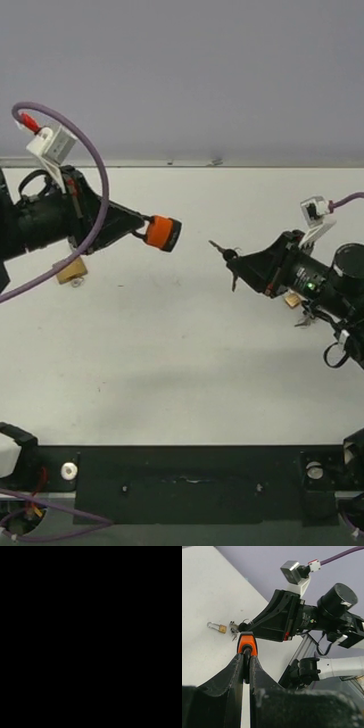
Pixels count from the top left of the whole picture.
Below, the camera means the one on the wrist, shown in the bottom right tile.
Give me the depth of the spot at column 210, row 662. In cm, please. Roughly is fine. Leave out the unit.
Answer: 53
distance from camera to the orange padlock at pixel column 247, row 645 (cm)? Roughly is fine. Leave out the unit.
Answer: 16
Checking: how far is the orange padlock at pixel column 247, row 645 from the spot at column 265, row 694 (cm)? Roughly is fine. Leave out the unit.
Answer: 13
which one is more distant the spot at column 185, row 665 or the spot at column 265, row 694
Answer: spot at column 185, row 665
How far does the spot at column 332, row 625 lie from the point of view of this shot (cm)? Roughly is fine. Leave out the unit.
Answer: 38
Quick sanity check: the spot at column 262, row 599 more than 40 cm out from the camera? True or false?
Answer: True.
Please report the distance between the lens and the spot at column 295, row 636. In cm, please. Roughly is fine. Leave out the unit.
Answer: 87
I want to know how far the spot at column 258, row 587 is from the camera. In cm, please. Roughly is fine. Leave out the unit.
Answer: 89
